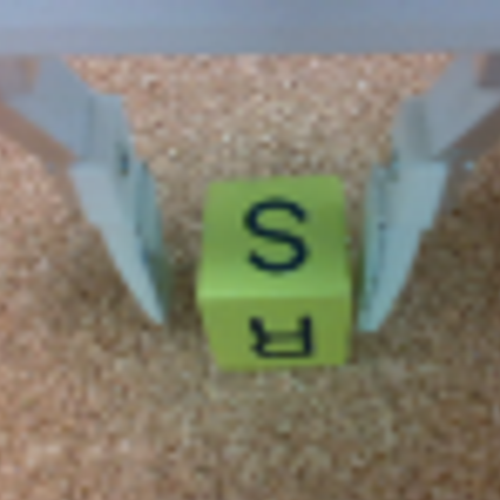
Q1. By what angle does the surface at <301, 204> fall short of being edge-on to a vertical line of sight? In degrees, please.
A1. 89°

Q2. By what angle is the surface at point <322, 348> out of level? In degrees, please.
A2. 89°

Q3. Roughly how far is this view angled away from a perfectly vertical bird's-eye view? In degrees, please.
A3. 37°

